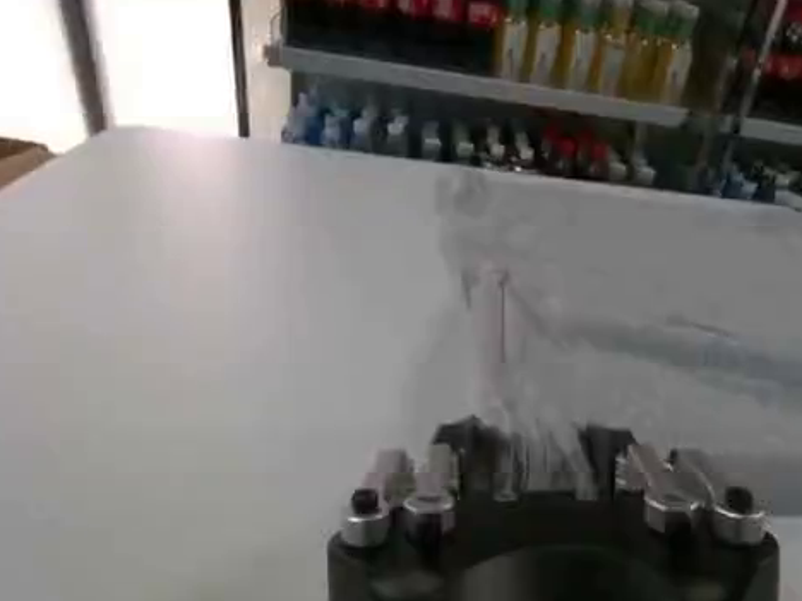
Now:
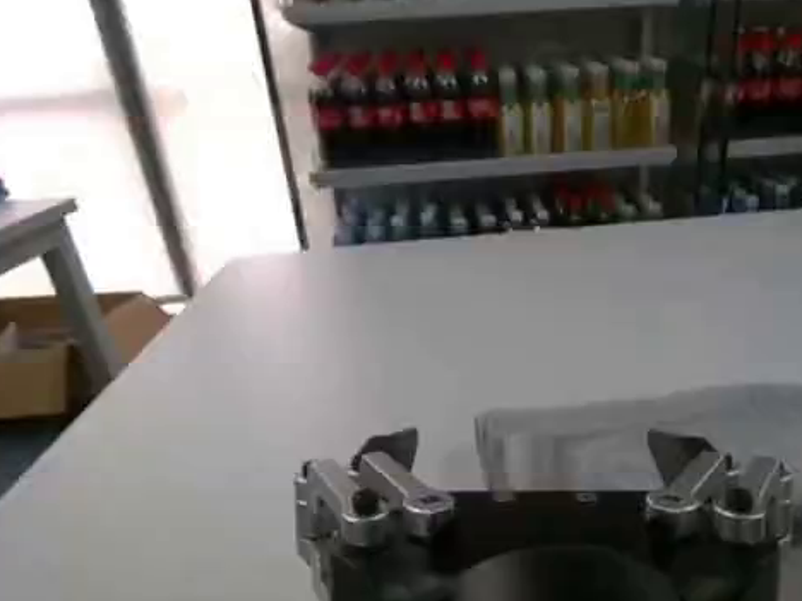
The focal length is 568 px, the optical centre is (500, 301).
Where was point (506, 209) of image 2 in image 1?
[487, 139]
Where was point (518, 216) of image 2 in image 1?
[499, 150]
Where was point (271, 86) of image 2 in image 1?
out of view
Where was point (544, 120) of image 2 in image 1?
[550, 45]
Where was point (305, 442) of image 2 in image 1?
[141, 476]
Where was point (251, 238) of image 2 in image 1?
[180, 107]
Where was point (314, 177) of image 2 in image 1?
[269, 51]
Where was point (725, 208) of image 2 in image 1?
[721, 190]
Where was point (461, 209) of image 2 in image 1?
[437, 128]
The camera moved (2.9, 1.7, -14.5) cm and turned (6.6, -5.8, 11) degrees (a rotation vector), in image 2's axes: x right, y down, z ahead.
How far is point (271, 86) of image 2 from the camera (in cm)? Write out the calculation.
In image 1: out of view, so can't triangulate
Depth by eye: about 116.3 cm
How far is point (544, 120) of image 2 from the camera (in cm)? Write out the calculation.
In image 1: (550, 45)
Lens distortion: small
Corrected for the turn = (550, 45) rotated by (-6.6, 5.8, -11) degrees = (563, 108)
Parallax in x = 563 - 544 = 19 px
Pixels from centre = 563 - 500 = 63 px
Depth = (focal length * move right - pixels from centre * move ahead) / parallax = (568 * 2.9 - 63 * (-14.5)) / 19 = (1647.2 - (-913.5)) / 19 = 2560.7 / 19 = 134.8 cm
